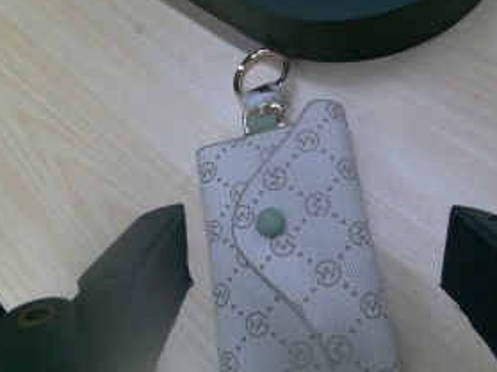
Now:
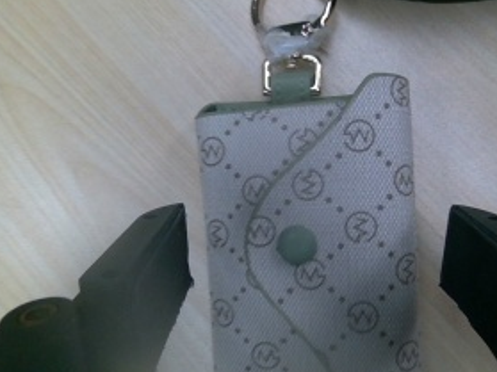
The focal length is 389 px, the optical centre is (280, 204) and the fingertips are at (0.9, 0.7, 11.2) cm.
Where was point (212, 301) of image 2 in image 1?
[213, 288]
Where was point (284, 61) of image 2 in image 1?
[257, 110]
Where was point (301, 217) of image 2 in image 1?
[272, 202]
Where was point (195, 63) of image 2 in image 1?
[196, 125]
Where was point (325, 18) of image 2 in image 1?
[282, 78]
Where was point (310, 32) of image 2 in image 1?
[273, 89]
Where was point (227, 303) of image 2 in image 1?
[223, 285]
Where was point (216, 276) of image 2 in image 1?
[214, 265]
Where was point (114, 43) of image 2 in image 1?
[140, 120]
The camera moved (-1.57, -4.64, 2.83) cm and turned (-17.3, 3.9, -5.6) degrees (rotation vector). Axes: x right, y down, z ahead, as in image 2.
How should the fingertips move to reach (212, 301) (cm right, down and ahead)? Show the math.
Match in image 1: (213, 288)
Lens distortion: small
Corrected for the turn = (213, 288) rotated by (17.3, -3.9, 5.6) degrees = (184, 161)
Parallax in y = 161 - 301 = -140 px
Pixels from centre = 161 - 204 = -43 px
Depth = (focal length × move down - pixels from centre × move ahead) / parallax = (389 × (-4.64) - (-43) × 2.83) / (-140) = (-1804.96 - (-121.69)) / (-140) = -1683.27 / (-140) = 12.0 cm
Right of the camera = (x - centre x) × depth / focal length = (212 - 280) × 12.0 / 389 = -2.1 cm
Down from the camera = (y - centre y) × depth / focal length = (301 - 204) × 12.0 / 389 = 3.0 cm
Offset = (right, down, depth) - fingertips = (-2.1, 3.0, 12.0) - (0.9, 0.7, 11.2) = (-3.0, 2.3, 0.8) cm
Between the fingers? no
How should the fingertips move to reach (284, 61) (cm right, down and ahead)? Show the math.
Match in image 1: (257, 110)
Lens distortion: small
Corrected for the turn = (257, 110) rotated by (17.3, -3.9, 5.6) degrees = (242, -33)
Parallax in y = -33 - 61 = -94 px
Pixels from centre = -33 - 204 = -237 px
Depth = (focal length × move down - pixels from centre × move ahead) / parallax = (389 × (-4.64) - (-237) × 2.83) / (-94) = (-1804.96 - (-670.71)) / (-94) = -1134.25 / (-94) = 12.1 cm
Right of the camera = (x - centre x) × depth / focal length = (284 - 280) × 12.1 / 389 = 0.1 cm
Down from the camera = (y - centre y) × depth / focal length = (61 - 204) × 12.1 / 389 = -4.4 cm
Offset = (right, down, depth) - fingertips = (0.1, -4.4, 12.1) - (0.9, 0.7, 11.2) = (-0.8, -5.1, 0.9) cm
Between the fingers? no
